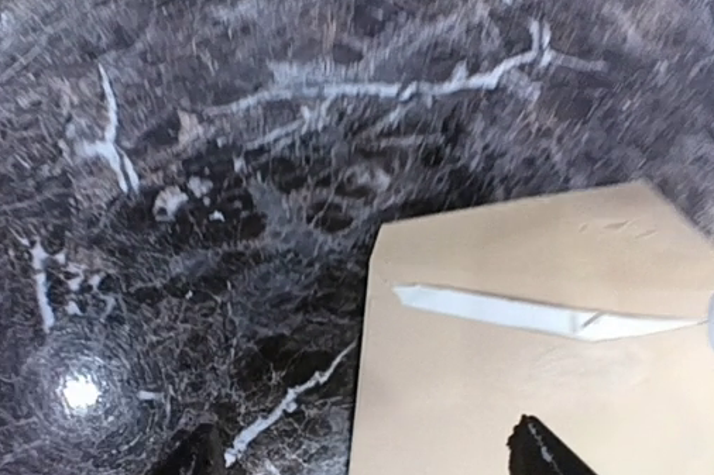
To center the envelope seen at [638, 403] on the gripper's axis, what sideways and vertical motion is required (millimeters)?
Right by 136 millimeters / down by 89 millimeters.
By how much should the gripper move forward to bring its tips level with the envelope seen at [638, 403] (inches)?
2.9 inches.
